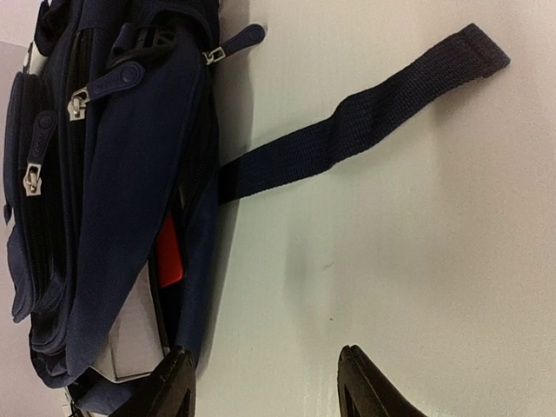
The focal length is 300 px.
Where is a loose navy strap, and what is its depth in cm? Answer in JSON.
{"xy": [365, 130], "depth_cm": 11.7}
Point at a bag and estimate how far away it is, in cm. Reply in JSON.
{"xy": [104, 165], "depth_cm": 12.3}
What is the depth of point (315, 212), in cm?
14.2
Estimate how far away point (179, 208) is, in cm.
15.6
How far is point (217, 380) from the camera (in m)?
0.179
